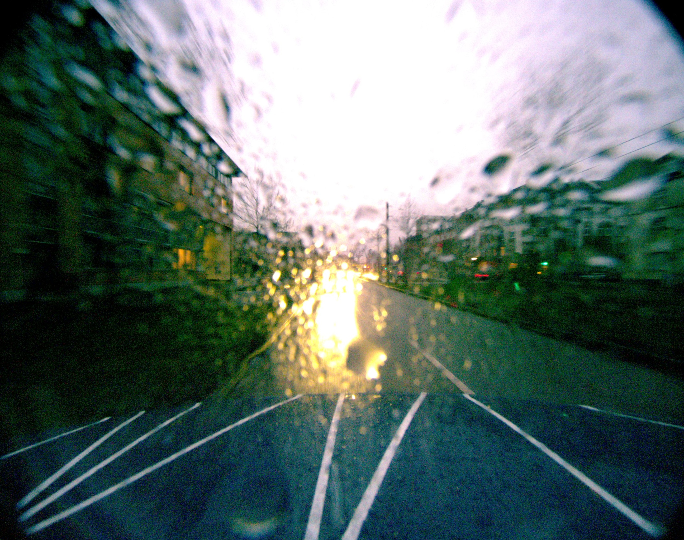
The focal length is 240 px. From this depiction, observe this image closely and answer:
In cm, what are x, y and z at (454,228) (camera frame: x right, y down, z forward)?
(3463, -1386, 7516)

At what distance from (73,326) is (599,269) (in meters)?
71.1

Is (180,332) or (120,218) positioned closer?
(180,332)

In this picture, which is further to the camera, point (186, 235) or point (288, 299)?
point (186, 235)

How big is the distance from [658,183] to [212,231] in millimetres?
52698

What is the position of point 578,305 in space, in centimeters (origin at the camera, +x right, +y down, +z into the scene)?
(1036, 144, 1057)

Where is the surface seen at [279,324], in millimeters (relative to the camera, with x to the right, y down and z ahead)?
(-1894, 1548, 7113)

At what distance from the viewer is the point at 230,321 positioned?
7.65 metres

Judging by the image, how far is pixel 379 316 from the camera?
8.52m

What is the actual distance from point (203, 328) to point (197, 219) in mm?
19078

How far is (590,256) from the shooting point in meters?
47.3

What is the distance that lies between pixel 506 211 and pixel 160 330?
6324 centimetres

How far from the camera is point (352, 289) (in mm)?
20642

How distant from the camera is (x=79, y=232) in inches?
459

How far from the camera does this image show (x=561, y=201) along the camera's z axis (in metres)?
46.8

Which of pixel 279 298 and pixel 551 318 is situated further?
pixel 279 298

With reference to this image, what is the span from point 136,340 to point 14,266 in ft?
29.9

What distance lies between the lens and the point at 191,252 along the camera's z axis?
69.5 feet

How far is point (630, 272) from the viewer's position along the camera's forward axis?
30.5m

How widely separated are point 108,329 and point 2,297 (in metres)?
7.24

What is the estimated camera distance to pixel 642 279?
29369mm

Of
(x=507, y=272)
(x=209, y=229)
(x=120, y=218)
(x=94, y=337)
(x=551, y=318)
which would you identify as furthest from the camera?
(x=507, y=272)

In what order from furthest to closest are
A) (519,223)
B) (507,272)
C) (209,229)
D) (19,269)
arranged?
1. (507,272)
2. (519,223)
3. (209,229)
4. (19,269)
